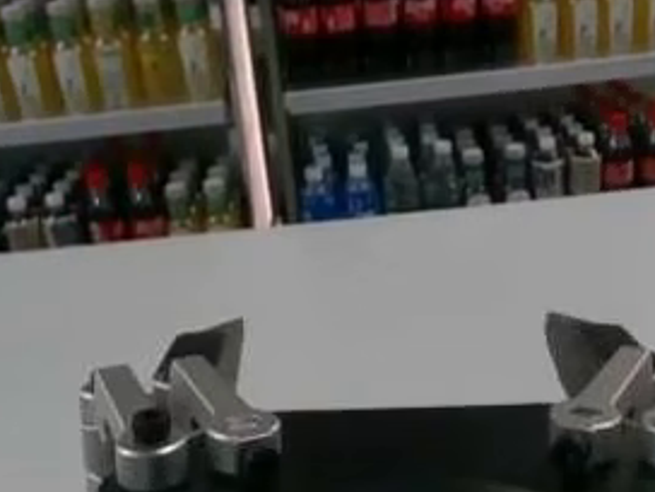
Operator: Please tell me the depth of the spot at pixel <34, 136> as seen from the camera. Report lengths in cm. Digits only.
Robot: 144.8
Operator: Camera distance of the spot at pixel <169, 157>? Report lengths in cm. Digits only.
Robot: 164.3
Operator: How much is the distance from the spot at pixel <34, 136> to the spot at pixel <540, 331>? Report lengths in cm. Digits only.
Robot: 120.1
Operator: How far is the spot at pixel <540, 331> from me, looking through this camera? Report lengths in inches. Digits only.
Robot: 17.9
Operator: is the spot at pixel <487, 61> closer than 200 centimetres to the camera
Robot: yes
